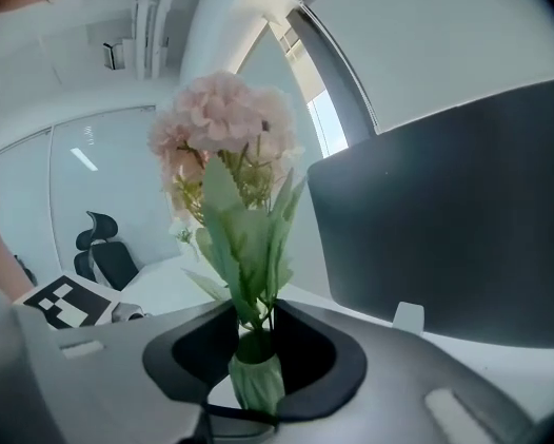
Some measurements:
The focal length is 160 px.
<question>depth of the point at (143, 168)
A rough figure will do.</question>
<answer>The estimated depth of the point at (143, 168) from the camera is 1138 millimeters.</answer>
<question>how far between the point at (391, 267) and the point at (300, 269)
A rough figure will do.</question>
<answer>Straight-line distance, the point at (391, 267) to the point at (300, 269): 462 millimeters.</answer>
<question>Please report how much more distance separates the camera from the point at (300, 269) than from the point at (255, 146). A rough figure will do.</question>
<answer>Depth-wise, the point at (300, 269) exceeds the point at (255, 146) by 516 millimeters.</answer>
<question>The point at (233, 271) is how far from the camera? A rough figure will do.</question>
<answer>The camera depth at the point at (233, 271) is 85 millimeters.</answer>
<question>Depth to the point at (391, 267), please. A rough figure will do.</question>
<answer>From the viewpoint of this photo, the point at (391, 267) is 166 millimeters away.</answer>
<question>Kindly provide the distance between the point at (349, 192) and the point at (233, 271). A rough figure will do.</question>
<answer>As the crow flies, the point at (349, 192) to the point at (233, 271) is 167 millimeters.</answer>
